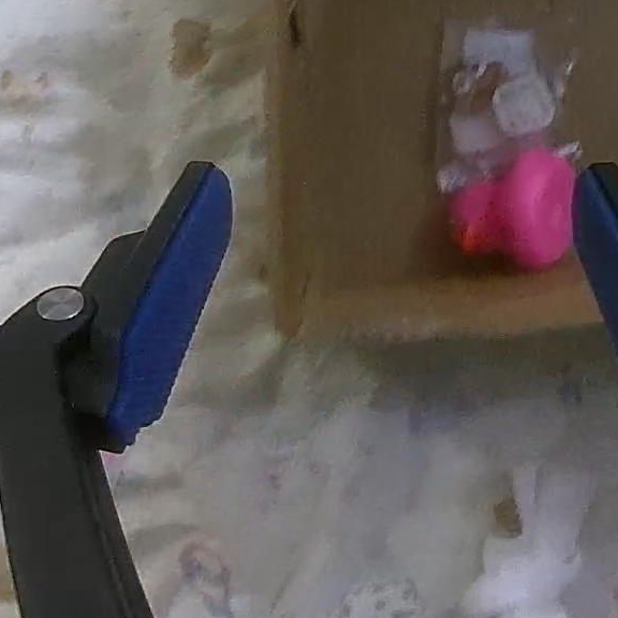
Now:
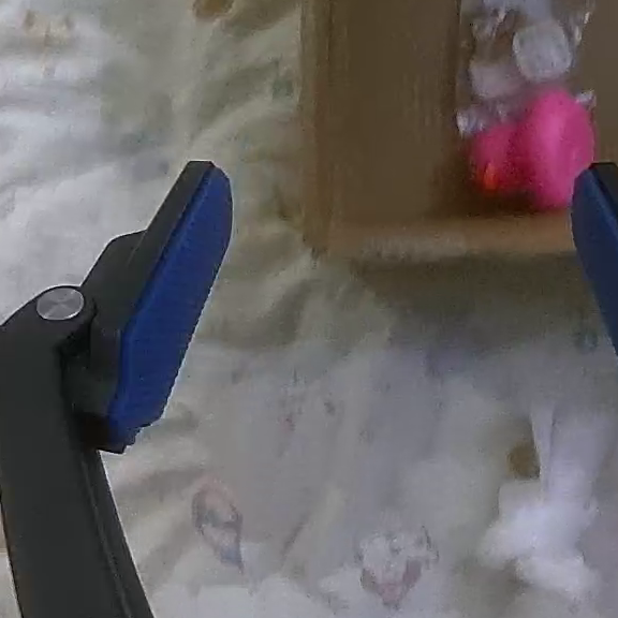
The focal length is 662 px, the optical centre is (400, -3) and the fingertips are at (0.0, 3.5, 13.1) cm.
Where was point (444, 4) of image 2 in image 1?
[423, 57]
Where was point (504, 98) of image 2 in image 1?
[485, 152]
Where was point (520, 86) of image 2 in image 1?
[501, 141]
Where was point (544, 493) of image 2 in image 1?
[528, 548]
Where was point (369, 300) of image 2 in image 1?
[349, 365]
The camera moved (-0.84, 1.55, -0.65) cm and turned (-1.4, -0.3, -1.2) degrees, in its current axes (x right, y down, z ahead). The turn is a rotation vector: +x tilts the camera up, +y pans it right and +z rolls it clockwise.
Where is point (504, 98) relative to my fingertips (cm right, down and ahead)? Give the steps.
Match in image 1: (485, 152)
Lens distortion: too large to triangulate
Depth by eye ≈ 25.9 cm
Right of the camera = (x - centre x) × depth / focal length = (504 - 400) × 25.9 / 662 = 4.1 cm
Down from the camera = (y - centre y) × depth / focal length = (98 - (-3)) × 25.9 / 662 = 4.0 cm
From the fingertips = (right, down, depth) - fingertips = (4.1, 4.0, 25.9) - (0.0, 3.5, 13.1) = (4.1, 0.5, 12.8) cm
Is that point where the fingertips would close? no
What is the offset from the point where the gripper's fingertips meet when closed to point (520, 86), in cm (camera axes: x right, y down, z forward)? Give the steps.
Match in image 1: (501, 141)
Lens distortion: too large to triangulate
Depth by eye ≈ 25.7 cm
Right of the camera = (x - centre x) × depth / focal length = (520 - 400) × 25.7 / 662 = 4.7 cm
Down from the camera = (y - centre y) × depth / focal length = (86 - (-3)) × 25.7 / 662 = 3.5 cm
From the fingertips = (right, down, depth) - fingertips = (4.7, 3.5, 25.7) - (0.0, 3.5, 13.1) = (4.7, 0.0, 12.6) cm
Is that point where the fingertips would close? no
